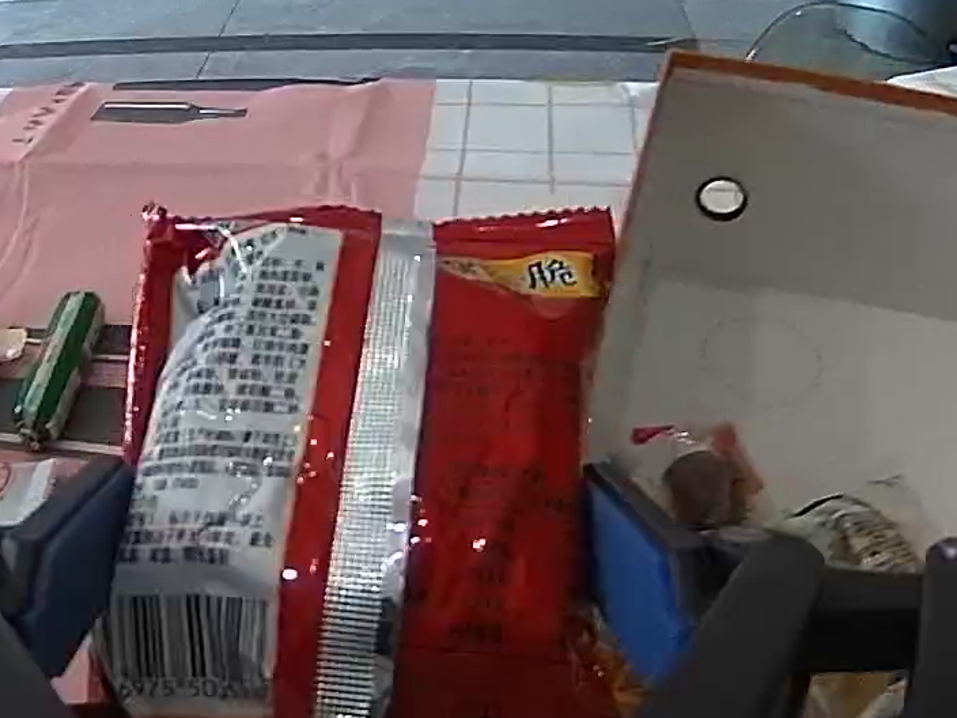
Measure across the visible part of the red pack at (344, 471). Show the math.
Real size ~ 5.6 cm
Opposite edges: (137, 470), (579, 473)
Size in pixels = sqrt((579 - 137)**2 + (473 - 470)**2) = 442 px
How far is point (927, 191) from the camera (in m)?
0.395
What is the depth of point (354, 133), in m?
0.588
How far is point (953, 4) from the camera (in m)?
1.449
